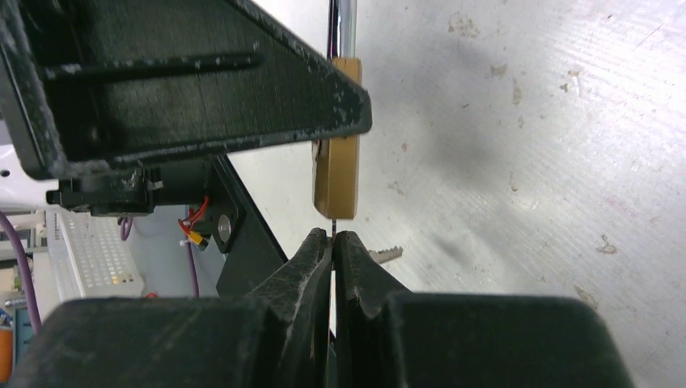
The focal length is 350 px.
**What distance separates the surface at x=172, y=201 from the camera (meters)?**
0.41 meters.

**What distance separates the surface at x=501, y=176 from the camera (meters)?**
0.18 meters.

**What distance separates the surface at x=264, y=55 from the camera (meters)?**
0.10 meters.

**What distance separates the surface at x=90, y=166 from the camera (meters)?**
0.08 meters.

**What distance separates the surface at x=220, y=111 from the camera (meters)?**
0.10 meters.

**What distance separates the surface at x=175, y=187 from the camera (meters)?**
0.40 meters.

